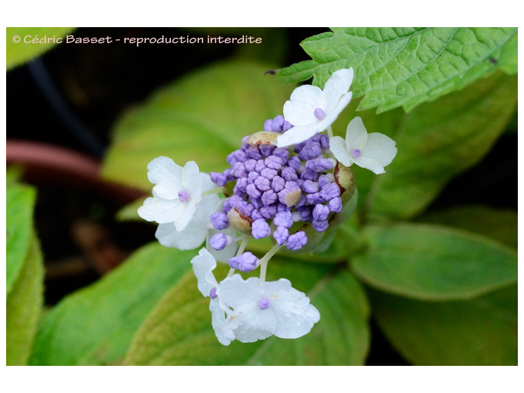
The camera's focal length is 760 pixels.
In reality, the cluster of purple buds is 3.8 centimeters wide.
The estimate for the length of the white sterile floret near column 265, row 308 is 2.6 centimeters.
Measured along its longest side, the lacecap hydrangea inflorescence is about 7.0 centimeters.
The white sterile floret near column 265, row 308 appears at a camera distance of 19.2 centimeters.
